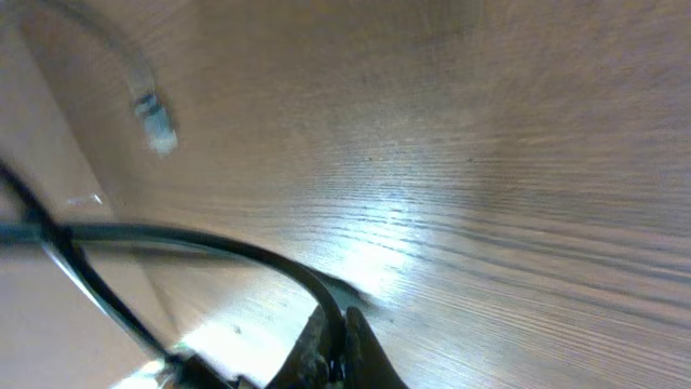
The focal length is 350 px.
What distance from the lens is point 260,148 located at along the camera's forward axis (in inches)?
10.26

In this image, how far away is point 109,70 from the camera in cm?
41.0

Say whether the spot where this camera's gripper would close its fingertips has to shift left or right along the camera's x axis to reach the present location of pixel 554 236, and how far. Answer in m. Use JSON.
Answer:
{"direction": "right", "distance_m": 0.086}

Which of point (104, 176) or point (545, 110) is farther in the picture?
point (104, 176)

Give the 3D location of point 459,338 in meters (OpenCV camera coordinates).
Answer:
(0.068, 0.085, 0.204)

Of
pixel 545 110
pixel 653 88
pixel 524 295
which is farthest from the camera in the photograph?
pixel 524 295

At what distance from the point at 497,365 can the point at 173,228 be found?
17.92 inches

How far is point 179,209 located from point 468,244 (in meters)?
0.387

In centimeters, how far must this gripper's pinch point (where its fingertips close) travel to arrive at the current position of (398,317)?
15.1

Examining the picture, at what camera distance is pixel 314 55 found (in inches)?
7.38

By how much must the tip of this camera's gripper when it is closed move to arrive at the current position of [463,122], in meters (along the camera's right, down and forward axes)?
(0.051, -0.065, 0.053)

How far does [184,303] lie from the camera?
660 mm

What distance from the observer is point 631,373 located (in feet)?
0.472

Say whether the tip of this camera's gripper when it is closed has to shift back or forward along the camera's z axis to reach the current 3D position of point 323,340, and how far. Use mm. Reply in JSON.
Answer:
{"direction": "back", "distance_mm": 23}

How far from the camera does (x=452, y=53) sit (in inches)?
5.45

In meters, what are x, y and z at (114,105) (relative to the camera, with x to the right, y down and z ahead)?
(-0.293, -0.114, 0.448)

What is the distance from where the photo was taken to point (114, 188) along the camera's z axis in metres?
0.652

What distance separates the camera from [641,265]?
125mm

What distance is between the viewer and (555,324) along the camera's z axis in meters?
0.158

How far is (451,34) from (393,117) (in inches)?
1.82

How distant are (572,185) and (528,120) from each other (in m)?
0.029

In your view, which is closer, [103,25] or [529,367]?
[529,367]

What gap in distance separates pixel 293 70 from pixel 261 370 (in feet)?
1.475

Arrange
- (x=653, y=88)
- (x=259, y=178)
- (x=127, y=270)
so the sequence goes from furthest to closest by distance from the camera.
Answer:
(x=127, y=270) → (x=259, y=178) → (x=653, y=88)

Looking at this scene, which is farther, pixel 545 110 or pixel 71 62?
pixel 71 62

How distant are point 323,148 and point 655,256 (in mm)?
161

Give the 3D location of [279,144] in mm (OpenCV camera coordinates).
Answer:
(-44, -34, 243)
